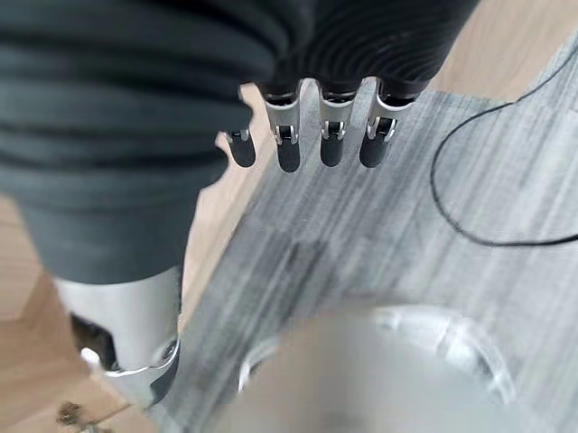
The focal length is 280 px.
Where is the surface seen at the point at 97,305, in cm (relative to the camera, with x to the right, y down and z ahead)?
(-3.9, 1.7, 6.4)

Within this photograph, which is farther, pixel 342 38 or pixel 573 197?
pixel 573 197

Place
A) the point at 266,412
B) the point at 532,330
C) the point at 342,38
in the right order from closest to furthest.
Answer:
the point at 342,38, the point at 266,412, the point at 532,330

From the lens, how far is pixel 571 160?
1.746 feet

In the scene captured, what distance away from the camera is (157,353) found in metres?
0.083

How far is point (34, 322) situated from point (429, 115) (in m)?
0.991

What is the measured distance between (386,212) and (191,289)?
45.1cm

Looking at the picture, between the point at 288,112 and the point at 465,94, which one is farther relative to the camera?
the point at 465,94

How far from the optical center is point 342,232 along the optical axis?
61.9 centimetres

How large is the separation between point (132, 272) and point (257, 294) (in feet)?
1.971

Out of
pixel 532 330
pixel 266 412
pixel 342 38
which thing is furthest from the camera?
pixel 532 330

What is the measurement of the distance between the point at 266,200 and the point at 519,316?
1.780 ft

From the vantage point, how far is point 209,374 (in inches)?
25.56

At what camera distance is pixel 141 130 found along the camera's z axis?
0.047 metres

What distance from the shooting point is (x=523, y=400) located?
19.98 inches

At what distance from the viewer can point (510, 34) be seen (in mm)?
411

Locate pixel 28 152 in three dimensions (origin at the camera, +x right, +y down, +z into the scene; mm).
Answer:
(-38, -12, 44)

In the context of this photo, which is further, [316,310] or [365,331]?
[316,310]

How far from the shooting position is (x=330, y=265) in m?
0.616

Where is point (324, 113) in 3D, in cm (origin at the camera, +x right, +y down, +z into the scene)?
(2.6, -6.1, 15.0)

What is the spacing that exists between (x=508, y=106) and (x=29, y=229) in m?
0.771

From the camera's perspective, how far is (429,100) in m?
0.608

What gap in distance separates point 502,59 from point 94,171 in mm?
625
